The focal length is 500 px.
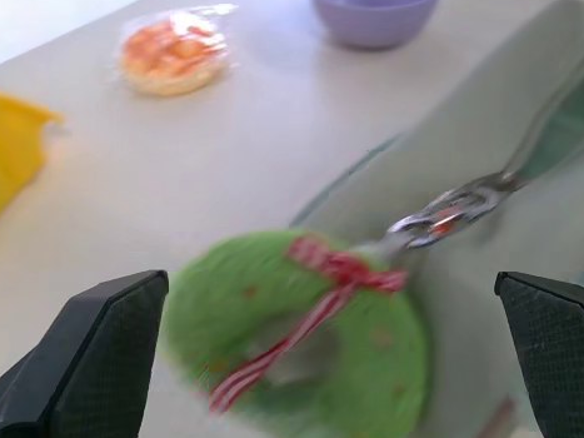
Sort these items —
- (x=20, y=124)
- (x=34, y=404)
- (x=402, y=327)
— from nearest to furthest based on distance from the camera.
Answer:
(x=34, y=404) < (x=402, y=327) < (x=20, y=124)

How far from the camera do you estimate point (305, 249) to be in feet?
0.409

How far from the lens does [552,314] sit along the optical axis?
83 millimetres

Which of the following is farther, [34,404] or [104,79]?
[104,79]

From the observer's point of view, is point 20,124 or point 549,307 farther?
point 20,124

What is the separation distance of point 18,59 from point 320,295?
55.2 centimetres

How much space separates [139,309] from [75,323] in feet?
0.046

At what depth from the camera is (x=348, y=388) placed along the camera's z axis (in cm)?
13.2

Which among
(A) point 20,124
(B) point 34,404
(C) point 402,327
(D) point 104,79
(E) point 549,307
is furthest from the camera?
(D) point 104,79

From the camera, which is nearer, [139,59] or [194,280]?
[194,280]

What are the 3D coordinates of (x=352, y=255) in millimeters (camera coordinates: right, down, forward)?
(15, 9, 125)

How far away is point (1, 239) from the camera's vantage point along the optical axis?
1.216ft

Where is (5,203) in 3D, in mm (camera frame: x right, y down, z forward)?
(-228, -12, 392)

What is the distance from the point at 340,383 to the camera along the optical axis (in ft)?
0.432

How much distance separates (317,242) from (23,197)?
356 mm

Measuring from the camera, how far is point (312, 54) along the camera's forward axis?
0.519 m

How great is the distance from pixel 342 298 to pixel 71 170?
35.9 cm

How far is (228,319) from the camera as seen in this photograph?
5.22 inches

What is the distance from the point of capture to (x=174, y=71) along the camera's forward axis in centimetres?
46.6

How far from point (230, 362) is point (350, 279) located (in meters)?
0.041

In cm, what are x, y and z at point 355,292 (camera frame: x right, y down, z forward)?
(1.6, 1.9, 12.6)

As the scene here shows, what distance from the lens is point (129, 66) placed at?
1.568 feet
